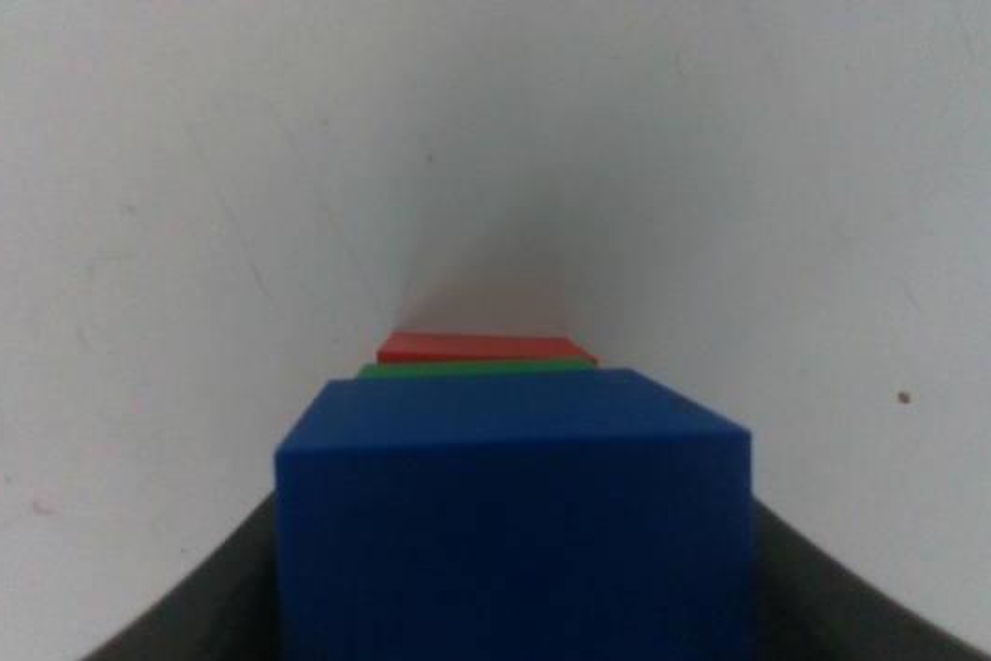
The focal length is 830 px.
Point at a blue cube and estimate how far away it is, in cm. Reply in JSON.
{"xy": [513, 517], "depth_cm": 9.5}
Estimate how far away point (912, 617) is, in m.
0.080
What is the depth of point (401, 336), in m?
0.233
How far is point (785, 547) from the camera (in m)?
0.094
